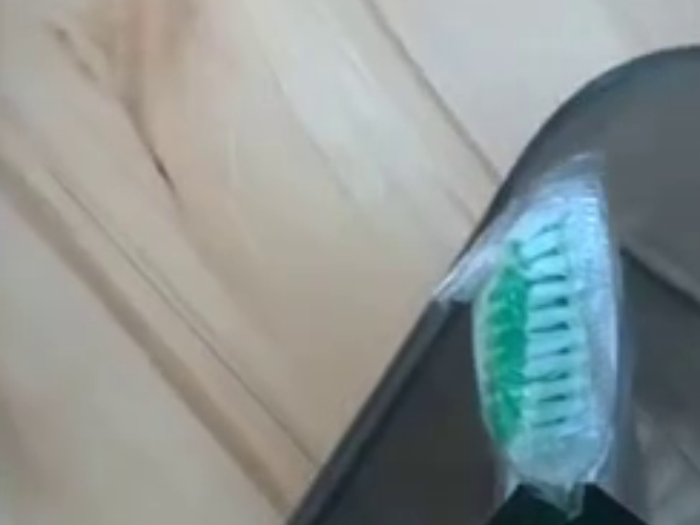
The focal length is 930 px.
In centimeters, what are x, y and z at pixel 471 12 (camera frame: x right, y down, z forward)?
(2.3, -4.6, 17.7)

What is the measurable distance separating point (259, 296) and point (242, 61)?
1.68 inches

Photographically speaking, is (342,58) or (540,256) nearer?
(540,256)

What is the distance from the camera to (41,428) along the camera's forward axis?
0.173 meters

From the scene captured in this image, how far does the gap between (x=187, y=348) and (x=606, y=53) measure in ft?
0.314

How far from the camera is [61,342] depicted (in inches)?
6.85

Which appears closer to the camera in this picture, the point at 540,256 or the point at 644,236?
the point at 540,256

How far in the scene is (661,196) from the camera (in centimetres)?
17.5

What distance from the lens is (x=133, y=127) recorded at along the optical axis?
0.177m

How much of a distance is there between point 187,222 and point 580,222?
9.1 cm

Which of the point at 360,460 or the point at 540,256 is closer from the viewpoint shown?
the point at 540,256

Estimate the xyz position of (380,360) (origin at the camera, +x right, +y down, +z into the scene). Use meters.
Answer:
(0.006, 0.018, 0.174)

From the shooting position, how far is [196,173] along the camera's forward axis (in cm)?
17.6

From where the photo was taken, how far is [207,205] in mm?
176

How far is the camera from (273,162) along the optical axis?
176 millimetres

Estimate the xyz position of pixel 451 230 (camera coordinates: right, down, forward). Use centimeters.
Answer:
(1.9, -0.6, 17.5)

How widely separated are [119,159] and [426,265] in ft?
0.191

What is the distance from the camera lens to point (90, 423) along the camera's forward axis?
0.569 ft

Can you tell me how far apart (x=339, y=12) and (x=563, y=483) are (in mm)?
108

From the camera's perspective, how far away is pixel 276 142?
176 mm

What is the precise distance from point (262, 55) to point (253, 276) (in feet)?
0.132
